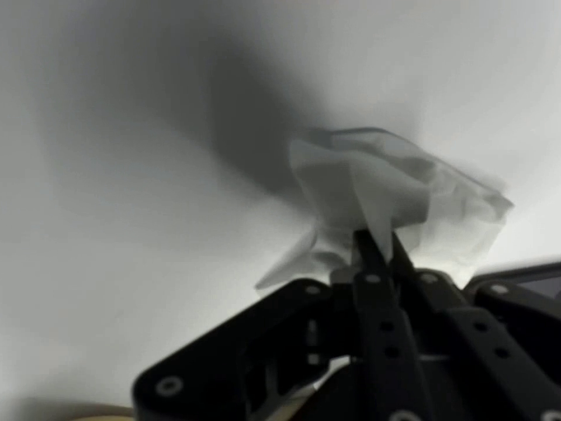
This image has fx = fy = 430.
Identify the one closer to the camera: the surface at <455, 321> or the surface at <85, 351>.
The surface at <455, 321>.
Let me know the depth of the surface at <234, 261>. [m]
0.170 m.
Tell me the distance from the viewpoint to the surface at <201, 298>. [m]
0.176 m.
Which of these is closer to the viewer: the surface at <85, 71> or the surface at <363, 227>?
The surface at <85, 71>.
